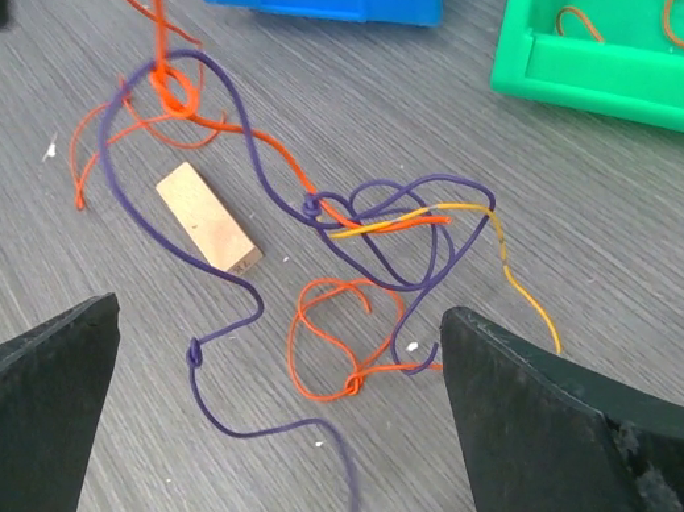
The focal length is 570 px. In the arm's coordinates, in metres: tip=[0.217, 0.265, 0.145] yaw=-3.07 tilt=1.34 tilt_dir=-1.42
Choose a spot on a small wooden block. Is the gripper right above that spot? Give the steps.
Small wooden block: pixel (208, 223)
Where the gripper would land: (369, 404)
Error right in the image ≈ -0.079 m
Error up in the image ≈ 0.097 m
Image right, in the arm's axes = (cos(yaw), sin(yaw)) = (cos(-3.07), sin(-3.07)) = (-0.997, -0.072)
Image up, in the arm's axes = (-sin(yaw), cos(yaw)) = (0.072, -0.997)
Move = error right × image right + error up × image up = -0.079 × (-0.997, -0.072) + 0.097 × (0.072, -0.997) = (0.086, -0.091) m
New position = tip + move = (0.217, 0.265) + (0.086, -0.091) = (0.303, 0.174) m
Distance to move = √(0.086² + (-0.091)²) = 0.125 m
Lined up (within 0.02 m)? 0.125 ≥ 0.02, so no
